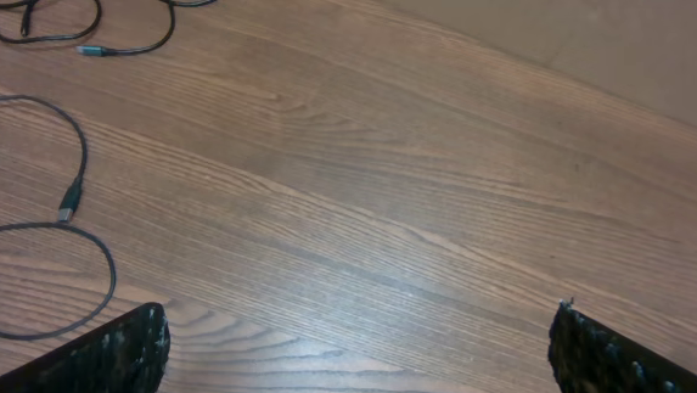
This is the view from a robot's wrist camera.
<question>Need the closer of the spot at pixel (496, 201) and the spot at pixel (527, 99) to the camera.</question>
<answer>spot at pixel (496, 201)</answer>
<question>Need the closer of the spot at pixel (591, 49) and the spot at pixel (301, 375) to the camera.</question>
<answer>spot at pixel (301, 375)</answer>
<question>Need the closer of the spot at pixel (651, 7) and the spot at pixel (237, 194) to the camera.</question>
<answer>spot at pixel (237, 194)</answer>
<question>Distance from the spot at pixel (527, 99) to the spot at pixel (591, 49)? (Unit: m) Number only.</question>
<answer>0.134</answer>
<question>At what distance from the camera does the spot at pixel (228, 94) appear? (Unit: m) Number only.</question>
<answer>0.520</answer>
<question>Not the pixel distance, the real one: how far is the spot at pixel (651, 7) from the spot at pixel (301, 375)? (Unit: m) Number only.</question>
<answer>0.681</answer>
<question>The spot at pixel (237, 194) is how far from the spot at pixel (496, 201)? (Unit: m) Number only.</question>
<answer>0.342</answer>
